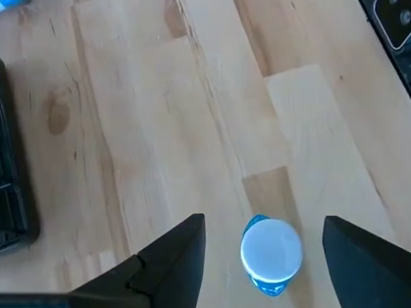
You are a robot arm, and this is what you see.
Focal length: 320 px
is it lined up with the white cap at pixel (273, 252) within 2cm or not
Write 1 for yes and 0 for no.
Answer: 1
